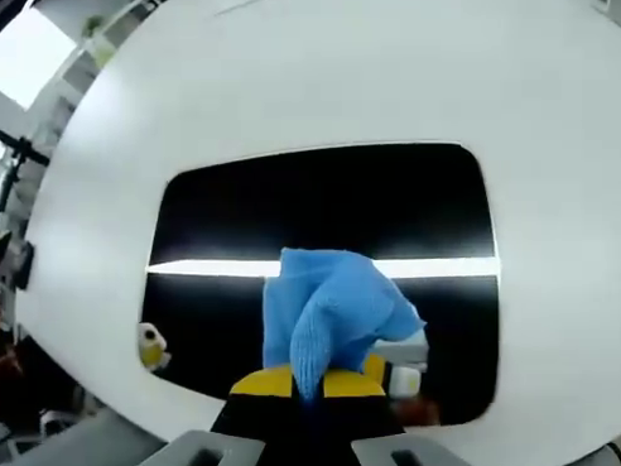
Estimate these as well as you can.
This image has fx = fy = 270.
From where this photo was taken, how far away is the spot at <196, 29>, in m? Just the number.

0.334

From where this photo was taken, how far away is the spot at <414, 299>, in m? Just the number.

0.123

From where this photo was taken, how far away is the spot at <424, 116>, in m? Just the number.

0.159

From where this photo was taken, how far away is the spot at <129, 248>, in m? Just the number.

0.195

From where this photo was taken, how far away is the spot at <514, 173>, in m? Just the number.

0.131

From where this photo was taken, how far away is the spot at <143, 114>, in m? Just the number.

0.268

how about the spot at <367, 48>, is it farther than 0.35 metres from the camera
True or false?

false

